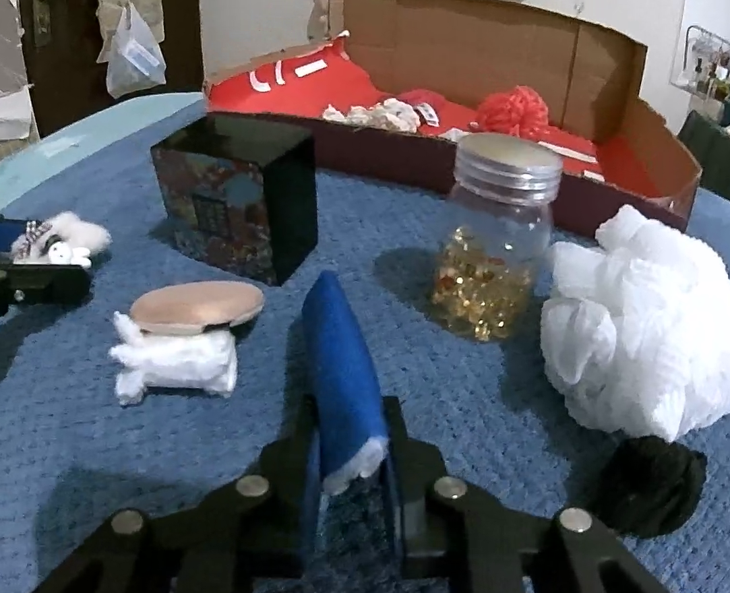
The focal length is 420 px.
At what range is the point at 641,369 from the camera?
10.4 centimetres

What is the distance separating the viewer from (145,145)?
33.4 centimetres

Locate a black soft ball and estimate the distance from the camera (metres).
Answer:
(650, 484), 0.092 metres

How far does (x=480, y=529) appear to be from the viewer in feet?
0.205

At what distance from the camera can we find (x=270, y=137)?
16.6 cm

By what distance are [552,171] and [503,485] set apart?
0.106 m

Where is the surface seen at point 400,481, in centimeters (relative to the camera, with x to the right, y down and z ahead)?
(0.8, 3.8, 7.9)

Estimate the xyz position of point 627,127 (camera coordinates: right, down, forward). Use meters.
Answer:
(0.276, -0.177, 0.344)

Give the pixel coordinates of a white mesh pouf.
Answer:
(645, 325)

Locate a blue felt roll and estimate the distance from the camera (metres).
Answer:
[340,368], 0.107 metres

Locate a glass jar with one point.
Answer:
(499, 255)

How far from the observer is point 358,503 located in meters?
0.112

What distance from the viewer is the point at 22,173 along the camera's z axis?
328 millimetres

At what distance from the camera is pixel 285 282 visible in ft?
0.626

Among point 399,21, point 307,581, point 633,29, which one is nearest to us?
point 307,581

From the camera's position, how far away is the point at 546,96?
0.397 m

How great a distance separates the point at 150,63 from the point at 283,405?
136.3cm

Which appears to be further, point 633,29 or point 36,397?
point 633,29

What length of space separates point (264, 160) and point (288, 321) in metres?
0.067

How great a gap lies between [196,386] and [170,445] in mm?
23

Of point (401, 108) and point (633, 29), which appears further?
point (633, 29)
